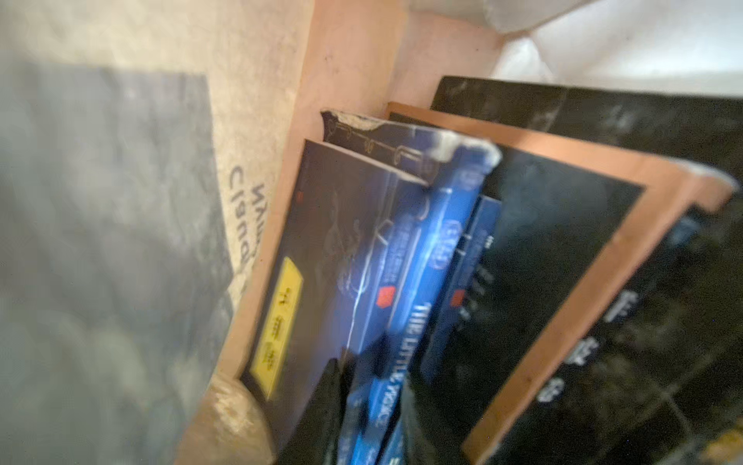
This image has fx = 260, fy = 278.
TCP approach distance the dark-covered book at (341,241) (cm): 3
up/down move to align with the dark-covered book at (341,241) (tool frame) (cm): 3 up
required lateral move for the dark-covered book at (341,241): left
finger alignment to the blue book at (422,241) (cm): 2 to the right, 4 up
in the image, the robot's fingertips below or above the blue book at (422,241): below
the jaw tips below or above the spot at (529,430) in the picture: above
